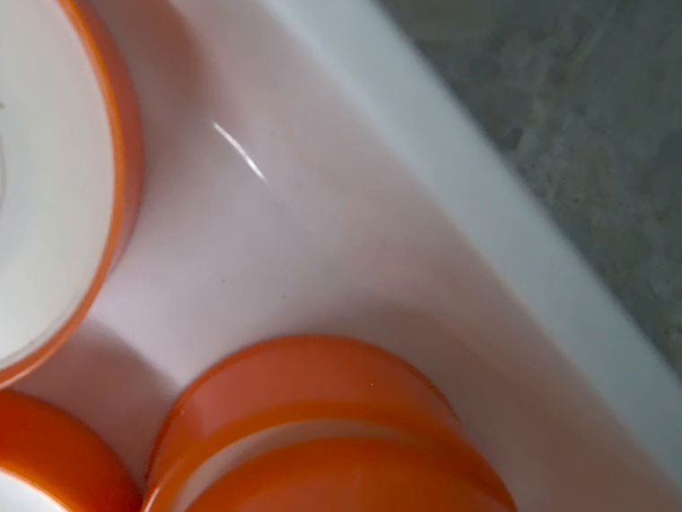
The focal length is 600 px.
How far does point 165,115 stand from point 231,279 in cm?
3.1

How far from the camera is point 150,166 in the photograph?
108mm

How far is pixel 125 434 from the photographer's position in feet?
0.391

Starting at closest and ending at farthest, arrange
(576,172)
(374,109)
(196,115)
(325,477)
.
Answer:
1. (374,109)
2. (325,477)
3. (196,115)
4. (576,172)

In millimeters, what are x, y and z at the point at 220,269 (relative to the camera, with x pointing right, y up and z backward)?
(-23, -2, -116)

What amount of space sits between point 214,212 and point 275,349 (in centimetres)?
2.7

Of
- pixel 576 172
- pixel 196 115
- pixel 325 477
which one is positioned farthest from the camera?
pixel 576 172

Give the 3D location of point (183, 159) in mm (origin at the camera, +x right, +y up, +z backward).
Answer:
(-29, 16, -109)

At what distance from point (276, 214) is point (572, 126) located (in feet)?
0.179

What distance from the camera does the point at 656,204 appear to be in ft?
0.435

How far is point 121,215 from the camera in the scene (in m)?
0.088

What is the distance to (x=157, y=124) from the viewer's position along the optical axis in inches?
4.21

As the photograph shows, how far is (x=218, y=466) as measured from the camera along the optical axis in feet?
0.284

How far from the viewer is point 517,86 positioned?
0.401ft

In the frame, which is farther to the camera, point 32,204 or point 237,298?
point 237,298

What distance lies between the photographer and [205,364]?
120 mm

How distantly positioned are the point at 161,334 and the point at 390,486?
59 millimetres

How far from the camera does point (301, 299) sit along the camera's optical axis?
120 mm

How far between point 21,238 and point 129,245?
0.089 feet

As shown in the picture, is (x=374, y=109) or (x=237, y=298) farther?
(x=237, y=298)

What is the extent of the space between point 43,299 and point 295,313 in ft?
0.163

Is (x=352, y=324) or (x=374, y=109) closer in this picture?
(x=374, y=109)

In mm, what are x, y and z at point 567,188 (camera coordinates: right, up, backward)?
(39, 11, -128)
